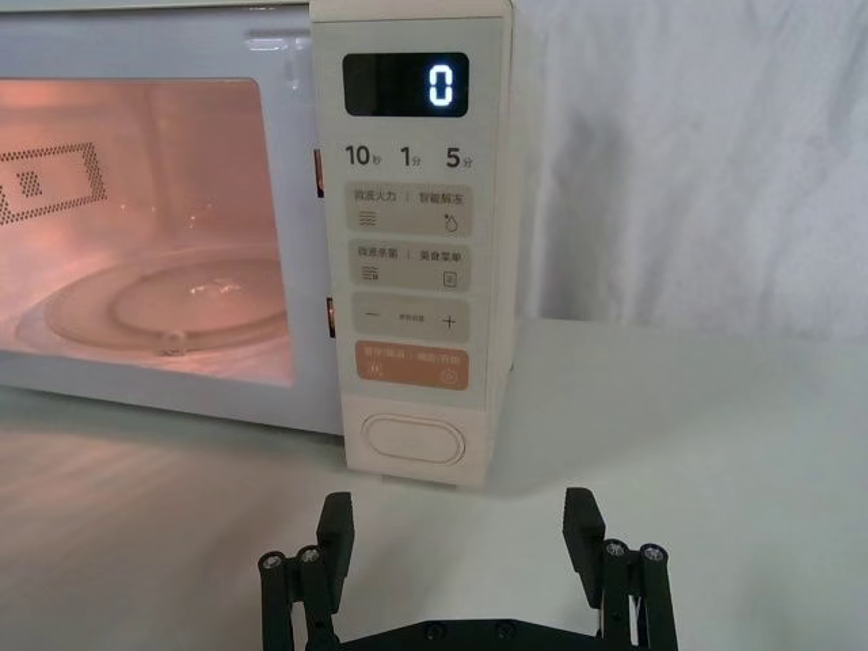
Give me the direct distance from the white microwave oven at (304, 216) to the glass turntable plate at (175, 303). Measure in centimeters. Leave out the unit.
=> 24.3
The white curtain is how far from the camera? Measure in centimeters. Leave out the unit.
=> 52.8
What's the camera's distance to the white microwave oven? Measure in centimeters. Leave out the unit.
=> 25.0
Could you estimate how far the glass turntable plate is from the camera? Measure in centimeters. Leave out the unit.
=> 43.7
